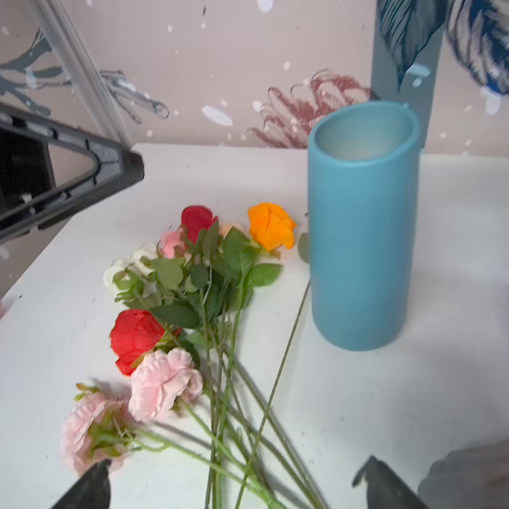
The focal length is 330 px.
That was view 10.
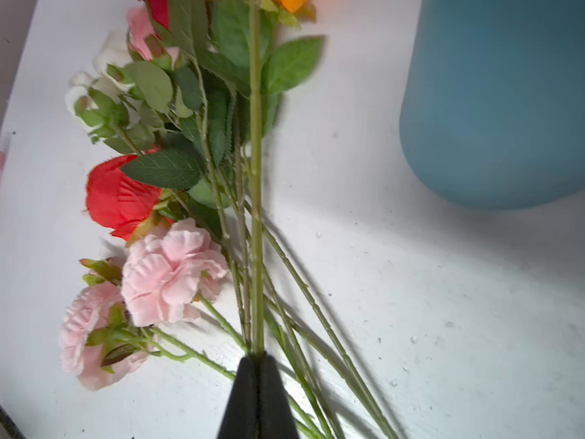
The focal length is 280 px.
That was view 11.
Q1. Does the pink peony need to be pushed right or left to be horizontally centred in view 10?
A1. right

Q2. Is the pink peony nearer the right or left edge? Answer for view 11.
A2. left

